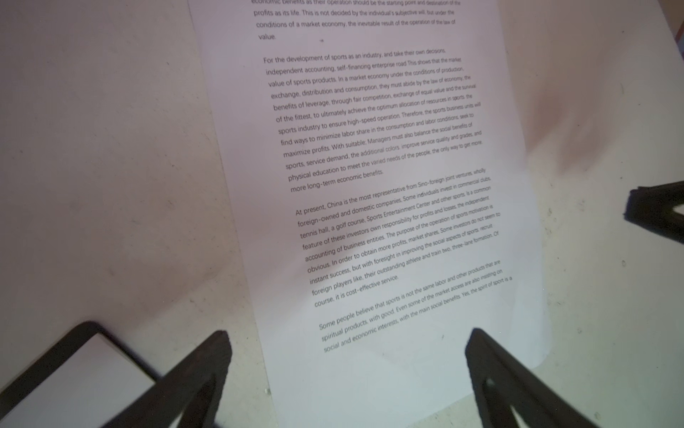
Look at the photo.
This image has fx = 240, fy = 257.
Prompt: What depth does the camera see point x=482, y=280 at? A rough figure will do.
Response: 17cm

Prompt: Tell me which of point x=426, y=406 and point x=590, y=263 is more distant from the lens.
Response: point x=590, y=263

Prompt: Need depth of point x=160, y=309 from the camera. A rough figure will do.
Response: 12cm

Prompt: Pick the farther one: point x=616, y=131 or point x=348, y=138.
Response: point x=616, y=131

Prompt: what depth is point x=327, y=289 at
A rough figure will do.
Response: 14cm

Prompt: Using depth, how far is point x=426, y=406 from point x=590, y=263? A rough figure will do.
Response: 18cm

